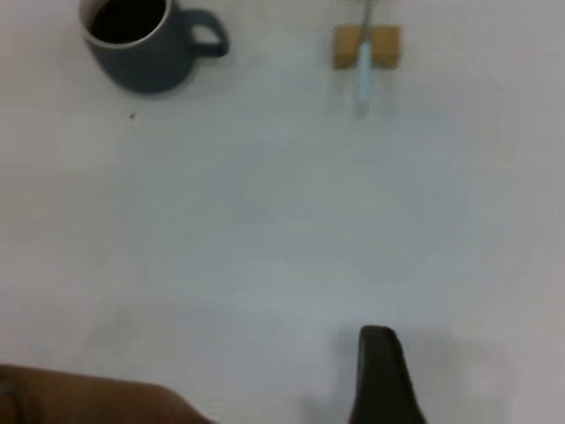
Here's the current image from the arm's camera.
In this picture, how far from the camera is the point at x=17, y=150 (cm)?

Close to 51.4 centimeters.

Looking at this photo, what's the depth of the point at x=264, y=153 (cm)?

It's 50.4 centimeters away.

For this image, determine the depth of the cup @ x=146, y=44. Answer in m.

It's about 0.449 meters away.

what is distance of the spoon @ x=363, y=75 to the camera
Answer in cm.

I'd say 47.8 centimeters.

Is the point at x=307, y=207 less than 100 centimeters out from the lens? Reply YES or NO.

YES

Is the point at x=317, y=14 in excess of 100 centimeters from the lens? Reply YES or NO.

NO

